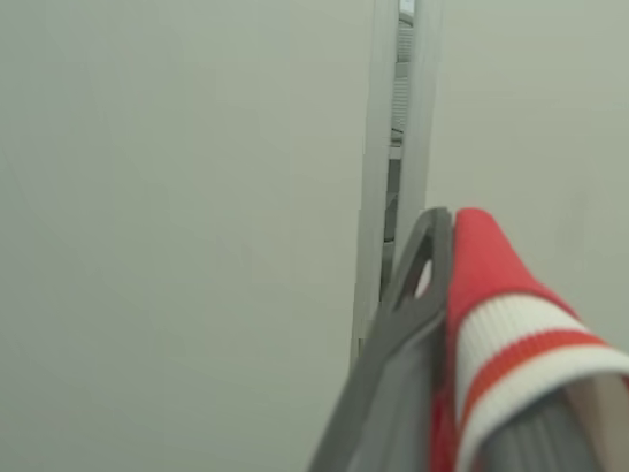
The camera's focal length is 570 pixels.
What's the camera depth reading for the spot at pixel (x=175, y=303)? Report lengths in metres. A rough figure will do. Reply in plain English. It's 0.75 m away.
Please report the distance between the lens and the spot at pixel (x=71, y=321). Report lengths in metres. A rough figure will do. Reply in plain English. Roughly 0.75 m from the viewpoint.
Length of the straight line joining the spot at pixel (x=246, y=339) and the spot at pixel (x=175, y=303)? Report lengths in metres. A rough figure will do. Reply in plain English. Approximately 0.10 m.
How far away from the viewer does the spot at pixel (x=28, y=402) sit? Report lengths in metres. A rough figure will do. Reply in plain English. 0.76 m.
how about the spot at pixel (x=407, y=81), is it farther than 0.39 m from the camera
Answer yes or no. Yes
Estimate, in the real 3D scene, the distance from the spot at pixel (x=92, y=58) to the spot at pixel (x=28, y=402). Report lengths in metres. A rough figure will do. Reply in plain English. The distance is about 0.41 m.
